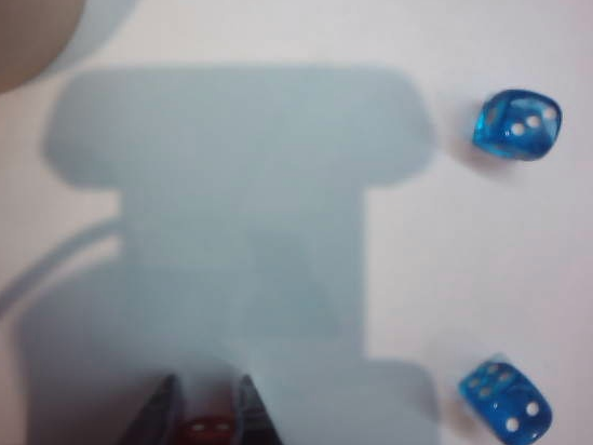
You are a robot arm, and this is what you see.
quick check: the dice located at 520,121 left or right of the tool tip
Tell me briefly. Should be right.
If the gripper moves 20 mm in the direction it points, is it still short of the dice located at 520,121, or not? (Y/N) Y.
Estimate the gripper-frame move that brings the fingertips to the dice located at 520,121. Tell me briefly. You'd move 62 mm right, 41 mm up and 31 mm forward.
